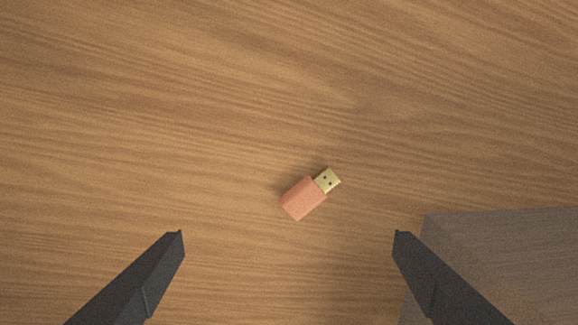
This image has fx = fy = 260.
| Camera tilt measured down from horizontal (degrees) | 68 |
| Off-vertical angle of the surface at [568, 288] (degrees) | 0 |
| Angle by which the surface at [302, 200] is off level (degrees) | 0 |
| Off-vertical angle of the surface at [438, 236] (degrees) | 0 |
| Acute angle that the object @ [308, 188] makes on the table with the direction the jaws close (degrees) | 40 |
